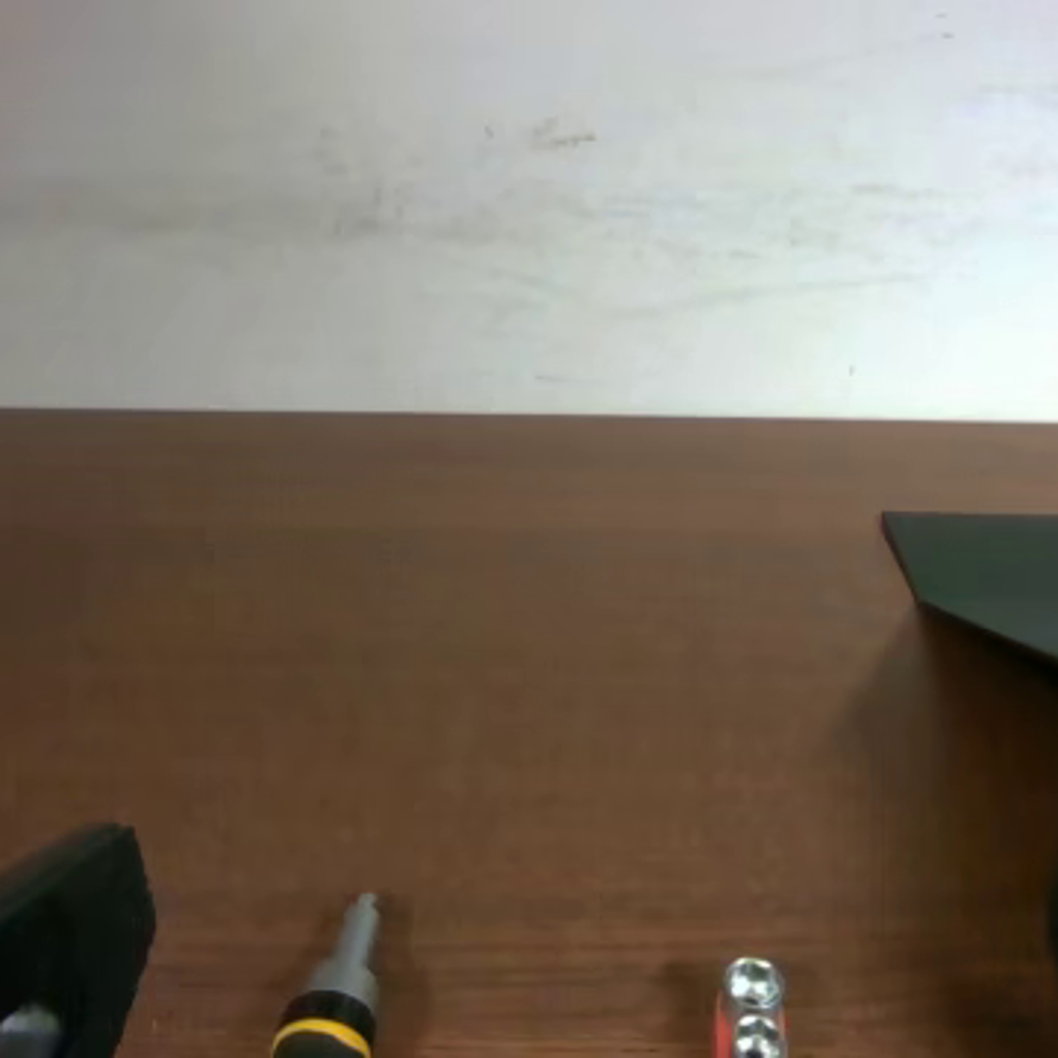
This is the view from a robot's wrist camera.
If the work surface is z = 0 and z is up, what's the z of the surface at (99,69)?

approx. 0.209 meters

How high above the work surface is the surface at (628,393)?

approx. 0.015 meters

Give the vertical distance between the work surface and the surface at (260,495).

approx. 0.000 meters

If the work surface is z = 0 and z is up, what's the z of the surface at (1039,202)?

approx. 0.142 meters

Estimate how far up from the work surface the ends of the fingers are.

approx. 0.178 meters

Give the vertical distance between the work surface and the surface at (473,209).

approx. 0.132 meters

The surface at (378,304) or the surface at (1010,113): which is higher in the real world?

the surface at (1010,113)

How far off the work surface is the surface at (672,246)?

approx. 0.112 meters

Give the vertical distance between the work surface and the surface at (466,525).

approx. 0.000 meters

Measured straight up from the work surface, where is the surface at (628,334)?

approx. 0.055 meters

